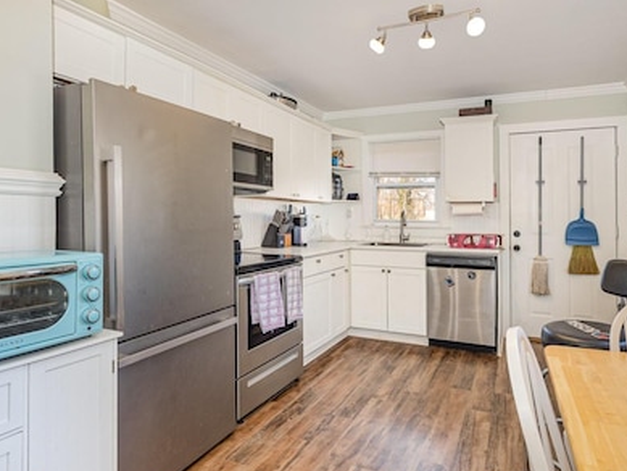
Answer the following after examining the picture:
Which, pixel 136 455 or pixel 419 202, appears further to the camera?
pixel 419 202

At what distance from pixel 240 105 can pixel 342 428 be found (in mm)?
2186

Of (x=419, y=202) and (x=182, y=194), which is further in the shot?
(x=419, y=202)

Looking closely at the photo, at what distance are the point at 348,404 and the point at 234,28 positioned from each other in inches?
99.0

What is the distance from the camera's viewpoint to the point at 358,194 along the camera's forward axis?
4591 millimetres

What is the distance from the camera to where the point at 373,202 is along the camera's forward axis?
459 cm

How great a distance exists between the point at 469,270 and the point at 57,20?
3.25m

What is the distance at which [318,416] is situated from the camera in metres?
2.54

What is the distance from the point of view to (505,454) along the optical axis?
2.05 meters

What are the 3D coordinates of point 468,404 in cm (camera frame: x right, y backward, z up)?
(101, -262, -108)

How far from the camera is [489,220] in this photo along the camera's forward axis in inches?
159

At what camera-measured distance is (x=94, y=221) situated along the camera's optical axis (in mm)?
1685

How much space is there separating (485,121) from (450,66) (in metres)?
0.86

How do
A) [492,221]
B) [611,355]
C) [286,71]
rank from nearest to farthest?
[611,355], [286,71], [492,221]

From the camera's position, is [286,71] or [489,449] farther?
[286,71]

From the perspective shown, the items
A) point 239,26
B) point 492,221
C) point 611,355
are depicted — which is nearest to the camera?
point 611,355

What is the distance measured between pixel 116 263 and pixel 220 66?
2075 millimetres

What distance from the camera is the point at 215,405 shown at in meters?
2.22

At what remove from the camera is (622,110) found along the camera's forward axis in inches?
136

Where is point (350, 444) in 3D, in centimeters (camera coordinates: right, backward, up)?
(21, -223, -110)

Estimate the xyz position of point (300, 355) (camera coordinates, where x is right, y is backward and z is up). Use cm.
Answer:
(-7, -304, -85)

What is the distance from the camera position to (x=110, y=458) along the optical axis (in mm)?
1503

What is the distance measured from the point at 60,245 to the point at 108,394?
67 centimetres
